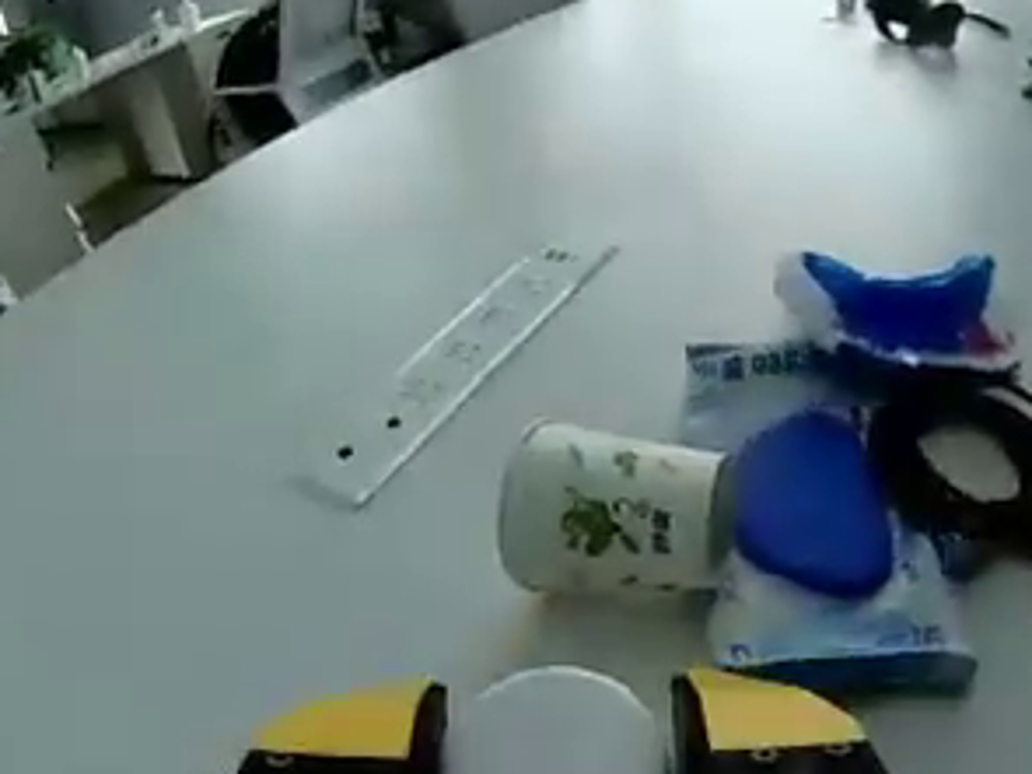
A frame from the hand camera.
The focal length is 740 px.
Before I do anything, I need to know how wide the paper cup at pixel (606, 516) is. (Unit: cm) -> Best guess: 6.2 centimeters.
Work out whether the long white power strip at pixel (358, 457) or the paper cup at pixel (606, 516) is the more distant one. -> The long white power strip is further away.
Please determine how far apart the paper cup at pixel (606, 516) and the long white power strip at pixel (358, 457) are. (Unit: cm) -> That's roughly 18.8 centimeters.
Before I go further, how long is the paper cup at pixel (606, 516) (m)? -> Roughly 0.087 meters at its longest.
